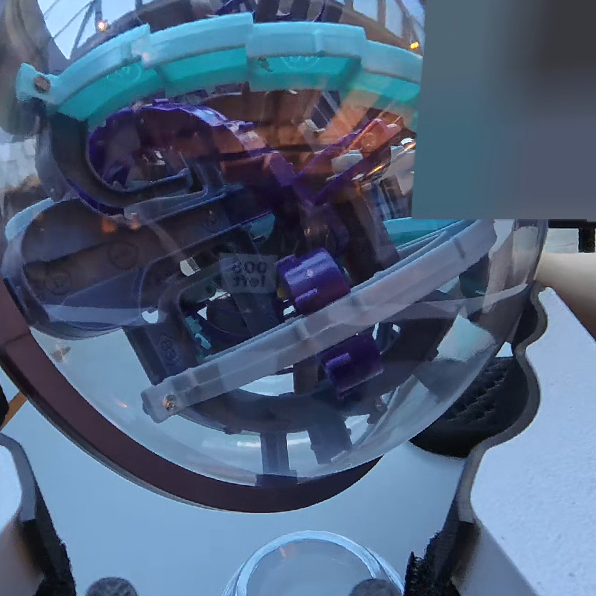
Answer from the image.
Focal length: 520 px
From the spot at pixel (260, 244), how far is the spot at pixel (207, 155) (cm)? 2.0 cm
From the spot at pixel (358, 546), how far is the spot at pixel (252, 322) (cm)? 27.6 cm
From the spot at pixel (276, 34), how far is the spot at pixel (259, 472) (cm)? 8.8 cm
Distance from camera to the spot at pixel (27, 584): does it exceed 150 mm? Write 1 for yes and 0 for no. 0
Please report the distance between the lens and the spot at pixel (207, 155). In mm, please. 101 mm
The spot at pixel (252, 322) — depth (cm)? 10.3 cm
